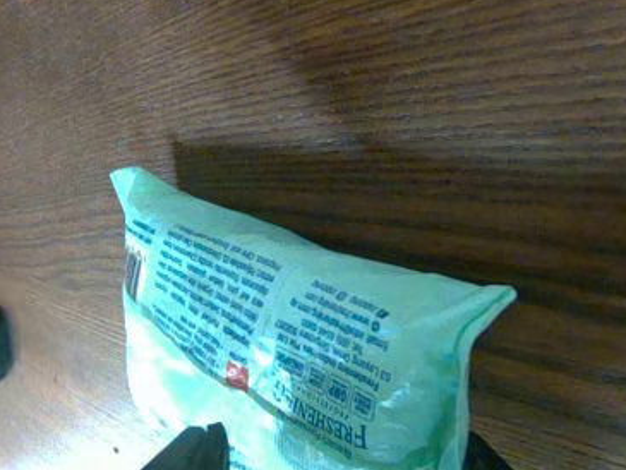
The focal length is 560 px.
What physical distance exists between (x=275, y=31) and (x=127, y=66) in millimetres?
68

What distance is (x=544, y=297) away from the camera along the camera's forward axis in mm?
94

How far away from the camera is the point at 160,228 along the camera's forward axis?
0.424 feet

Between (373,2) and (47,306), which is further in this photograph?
(47,306)

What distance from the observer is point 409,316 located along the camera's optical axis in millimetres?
83

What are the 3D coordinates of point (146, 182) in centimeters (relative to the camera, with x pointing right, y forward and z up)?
(-4.3, 14.5, 1.3)

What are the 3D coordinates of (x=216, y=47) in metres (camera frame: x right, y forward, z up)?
(-0.024, 0.140, 0.046)

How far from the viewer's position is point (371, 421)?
84mm

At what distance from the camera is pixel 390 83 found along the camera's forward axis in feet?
0.349

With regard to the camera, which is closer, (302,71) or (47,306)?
(302,71)

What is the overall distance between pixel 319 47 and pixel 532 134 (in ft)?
0.161

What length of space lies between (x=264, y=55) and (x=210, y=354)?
0.068 meters

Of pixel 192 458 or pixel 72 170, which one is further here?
pixel 72 170

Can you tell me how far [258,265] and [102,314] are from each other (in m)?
0.151

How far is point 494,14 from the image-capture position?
8.9 cm

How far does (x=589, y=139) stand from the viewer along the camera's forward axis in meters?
0.083

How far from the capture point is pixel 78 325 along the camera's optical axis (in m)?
0.257
